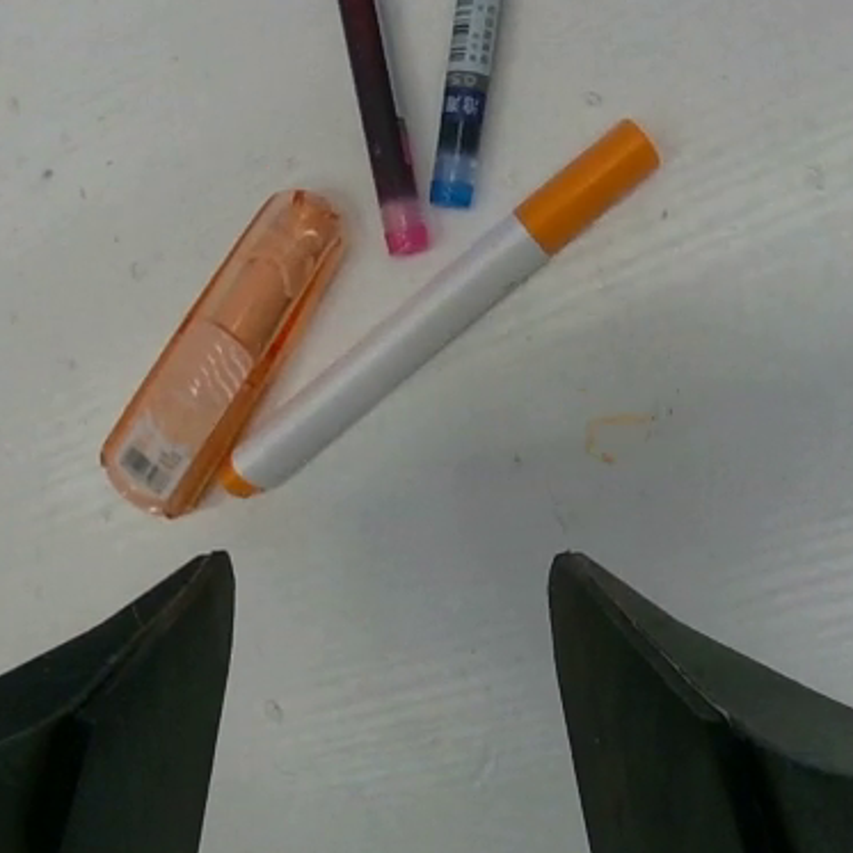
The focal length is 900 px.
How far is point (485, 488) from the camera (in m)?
0.21
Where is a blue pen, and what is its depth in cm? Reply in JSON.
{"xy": [472, 37], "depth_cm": 19.0}
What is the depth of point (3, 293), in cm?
23.4
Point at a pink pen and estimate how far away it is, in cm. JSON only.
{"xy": [369, 62], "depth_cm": 19.7}
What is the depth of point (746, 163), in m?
0.19
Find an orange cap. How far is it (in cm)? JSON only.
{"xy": [591, 181], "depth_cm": 18.7}
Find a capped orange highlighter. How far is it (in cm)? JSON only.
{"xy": [225, 351], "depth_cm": 20.7}
